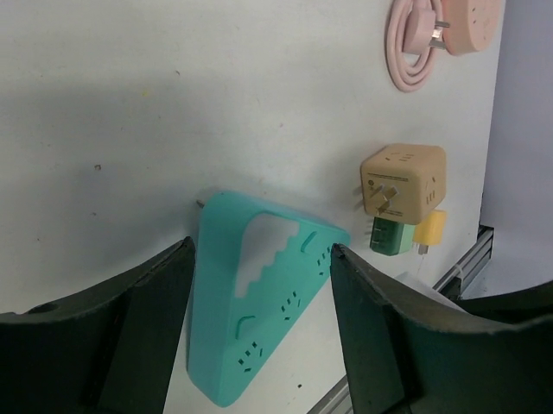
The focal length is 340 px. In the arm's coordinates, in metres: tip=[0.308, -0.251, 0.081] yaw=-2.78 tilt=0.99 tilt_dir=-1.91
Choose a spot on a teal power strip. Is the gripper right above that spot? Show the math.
Teal power strip: pixel (263, 258)
Where the gripper would land: (218, 234)
Offset right in the image ≈ 0.023 m
Offset up in the image ≈ -0.016 m
Image right, in the arm's axes = (cos(yaw), sin(yaw)) = (cos(-2.78), sin(-2.78)) = (-0.935, -0.354)
Image up, in the arm's axes = (-sin(yaw), cos(yaw)) = (0.354, -0.935)
Move = offset right * image right + offset up * image up = 0.023 * (-0.935, -0.354) + (-0.016) * (0.354, -0.935) = (-0.027, 0.007) m
Target = tip + move = (0.308, -0.251) + (-0.027, 0.007) = (0.281, -0.244) m
Length of the move = sqrt((-0.027)^2 + 0.007^2) = 0.028 m
Lined up (within 0.02 m)? 0.028 >= 0.02, so no
